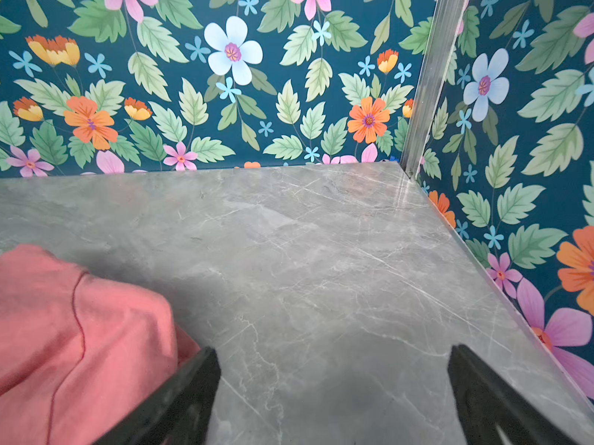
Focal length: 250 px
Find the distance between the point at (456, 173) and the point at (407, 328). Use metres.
About 0.295 metres.
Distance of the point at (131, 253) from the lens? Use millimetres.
About 345 millimetres.
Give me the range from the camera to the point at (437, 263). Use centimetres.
About 30.3 centimetres.
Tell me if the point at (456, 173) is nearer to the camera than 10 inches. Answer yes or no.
No.
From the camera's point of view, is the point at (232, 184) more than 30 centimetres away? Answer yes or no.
Yes.
